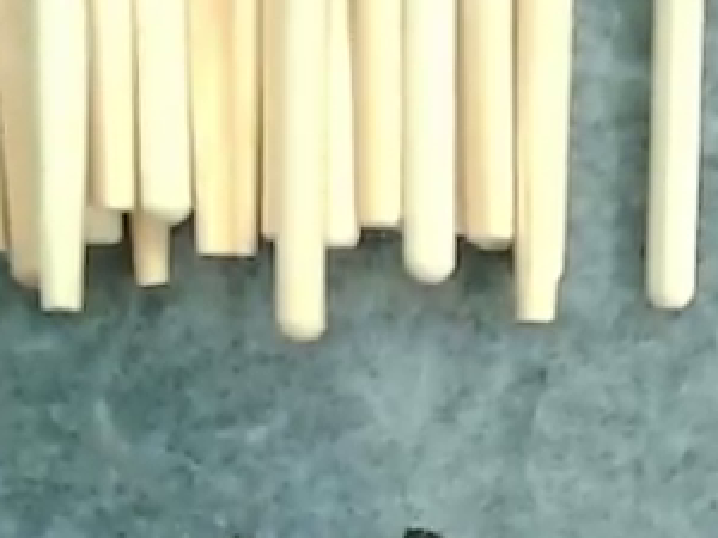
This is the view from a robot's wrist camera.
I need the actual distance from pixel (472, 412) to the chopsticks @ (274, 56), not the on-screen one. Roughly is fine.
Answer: Approximately 5 cm.
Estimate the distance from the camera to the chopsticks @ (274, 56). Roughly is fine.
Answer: Approximately 12 cm.
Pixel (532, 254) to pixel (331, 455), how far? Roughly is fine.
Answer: Approximately 3 cm.
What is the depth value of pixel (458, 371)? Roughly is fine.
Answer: Approximately 13 cm.
